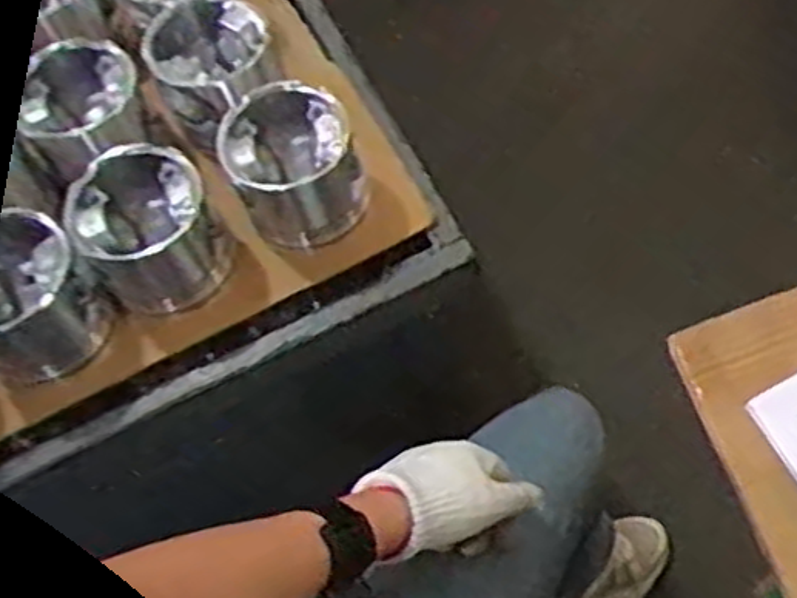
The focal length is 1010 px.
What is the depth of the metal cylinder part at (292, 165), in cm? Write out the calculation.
Opposite edges: (256, 88), (332, 242)
Actual size ~ 12.4 cm
Size in pixels = sqrt((332 - 256)**2 + (242 - 88)**2) = 172 px
Distance = focal length * actual size / size in pixels = 1010 * 12.4 / 172 = 72.8 cm
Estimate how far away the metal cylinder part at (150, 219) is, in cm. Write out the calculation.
Opposite edges: (103, 153), (193, 308)
Actual size ~ 12.6 cm
Size in pixels = sqrt((193 - 103)**2 + (308 - 153)**2) = 179 px
Distance = focal length * actual size / size in pixels = 1010 * 12.6 / 179 = 71.1 cm
